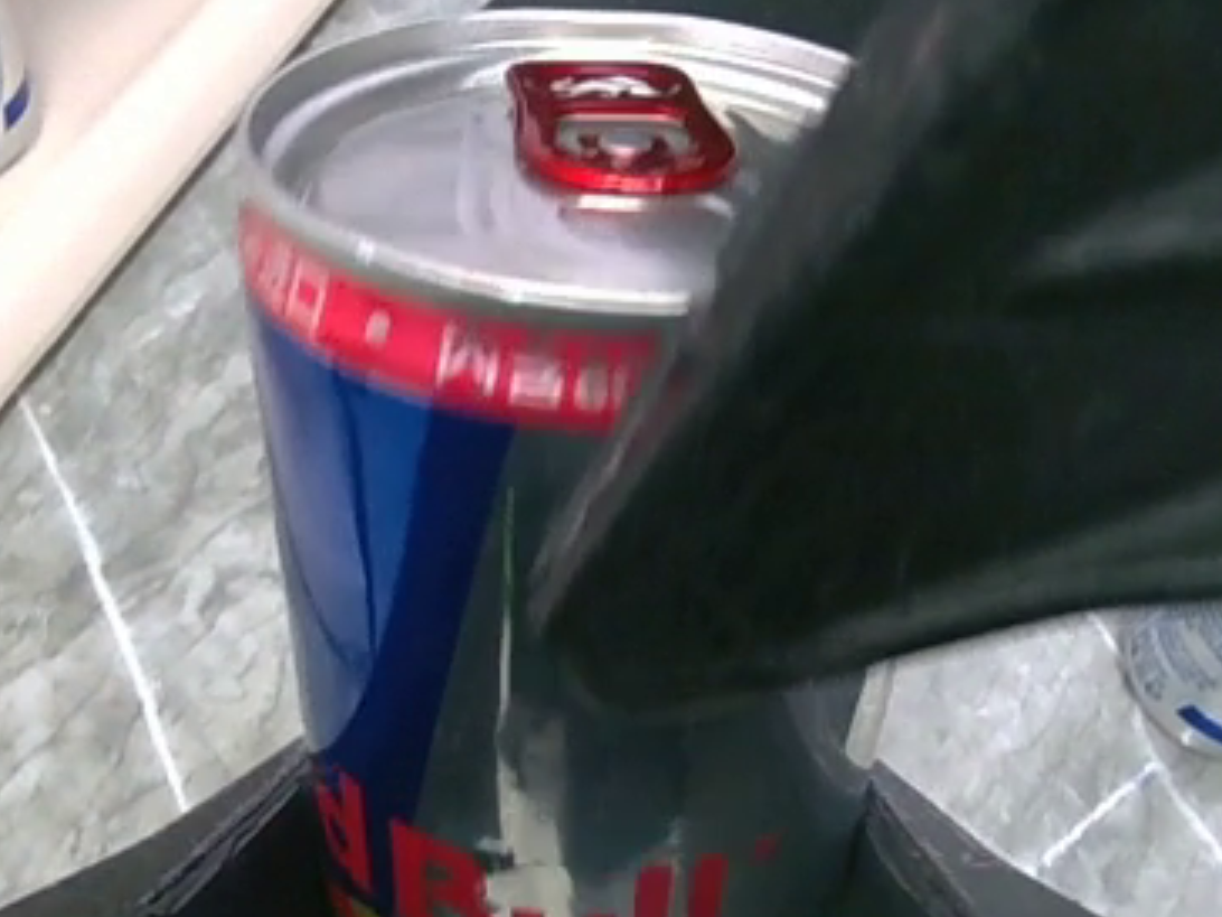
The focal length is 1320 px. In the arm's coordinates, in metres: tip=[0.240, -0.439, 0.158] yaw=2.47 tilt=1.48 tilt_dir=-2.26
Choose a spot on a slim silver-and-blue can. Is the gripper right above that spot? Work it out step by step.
Slim silver-and-blue can: at (421, 646)
Going straight down, the gripper lands at: (591, 776)
Gap right in the image ≈ -0.019 m
Gap up in the image ≈ -0.021 m (measured parallel to the ground, though from here the point appears above the landing spot)
Image right, in the arm's axes = (cos(yaw), sin(yaw)) = (cos(2.47), sin(2.47)) = (-0.783, 0.622)
Image up, in the arm's axes = (-sin(yaw), cos(yaw)) = (-0.622, -0.783)
Move = gap right × image right + gap up × image up = -0.019 × (-0.783, 0.622) + (-0.021) × (-0.622, -0.783) = (0.028, 0.005) m
Goal = tip + move = (0.240, -0.439) + (0.028, 0.005) = (0.268, -0.434) m
Distance to move = √(0.028² + 0.005²) = 0.028 m
Lined up (within 0.02 m)? 0.028 ≥ 0.02, so no
